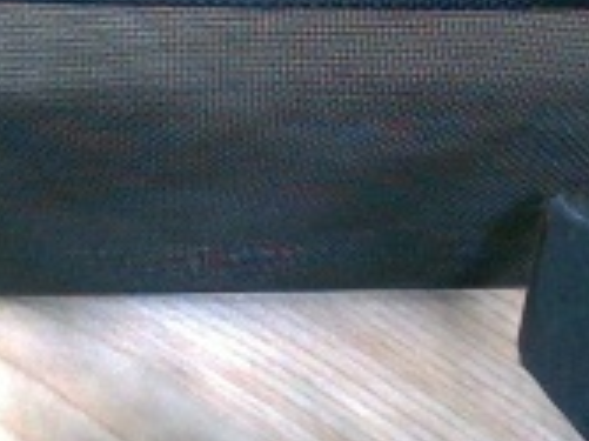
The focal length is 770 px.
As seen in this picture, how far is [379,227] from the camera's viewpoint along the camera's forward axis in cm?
12.7

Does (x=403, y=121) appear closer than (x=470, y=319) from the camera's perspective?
Yes

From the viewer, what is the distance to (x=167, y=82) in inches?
4.01

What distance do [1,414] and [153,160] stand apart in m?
0.051

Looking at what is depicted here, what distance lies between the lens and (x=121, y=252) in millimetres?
126

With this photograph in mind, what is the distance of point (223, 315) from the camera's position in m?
0.138

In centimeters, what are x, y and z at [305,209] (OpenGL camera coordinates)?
(0.1, 0.2, -12.2)

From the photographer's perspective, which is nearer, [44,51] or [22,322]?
[44,51]

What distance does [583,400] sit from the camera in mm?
92

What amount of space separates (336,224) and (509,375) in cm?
4.2

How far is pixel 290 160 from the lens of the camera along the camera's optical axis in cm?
11.3

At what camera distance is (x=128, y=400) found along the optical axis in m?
0.127

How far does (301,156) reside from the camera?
113 millimetres

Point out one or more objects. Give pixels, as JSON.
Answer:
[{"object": "black mesh pouch", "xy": [280, 114]}]

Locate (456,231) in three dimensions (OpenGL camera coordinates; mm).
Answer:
(22, -1, -113)

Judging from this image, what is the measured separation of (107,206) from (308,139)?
33mm

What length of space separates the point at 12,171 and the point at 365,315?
0.240ft
